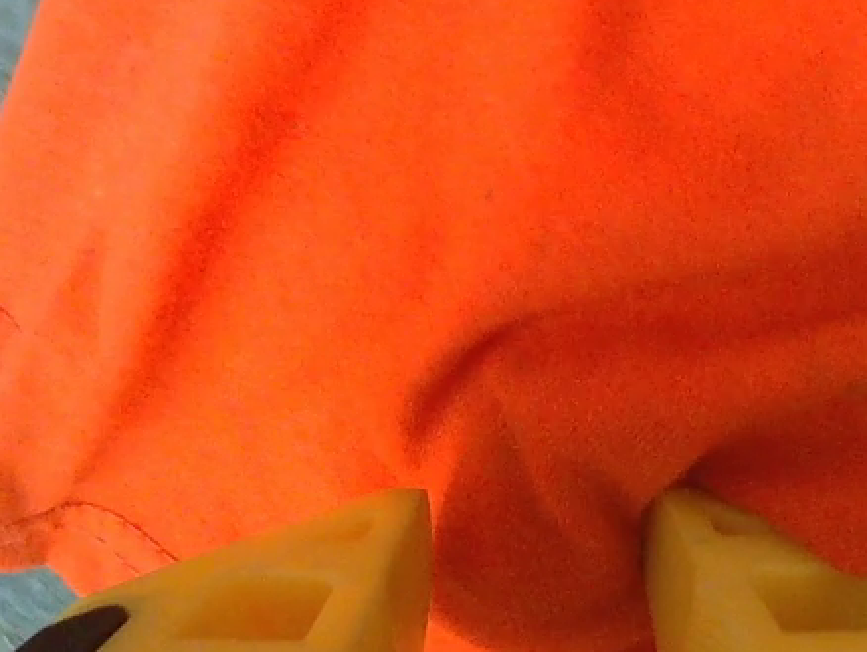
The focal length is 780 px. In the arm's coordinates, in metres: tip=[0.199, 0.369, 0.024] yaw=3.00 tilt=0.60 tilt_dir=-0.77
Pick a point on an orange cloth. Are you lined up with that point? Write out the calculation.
Orange cloth: pixel (537, 145)
Going straight down, the gripper lands at: (541, 524)
Offset right in the picture ≈ -0.001 m
Offset up in the picture ≈ 0.045 m
Picture right, in the arm's axes = (cos(yaw), sin(yaw)) = (cos(3.00), sin(3.00)) = (-0.990, 0.141)
Picture up, in the arm's axes = (-sin(yaw), cos(yaw)) = (-0.141, -0.990)
Move = offset right × picture right + offset up × picture up = -0.001 × (-0.990, 0.141) + 0.045 × (-0.141, -0.990) = (-0.005, -0.045) m
New position = tip + move = (0.199, 0.369) + (-0.005, -0.045) = (0.194, 0.324) m
Distance to move = √((-0.005)² + (-0.045)²) = 0.045 m
Lined up (within 0.02 m)? 0.045 ≥ 0.02, so no
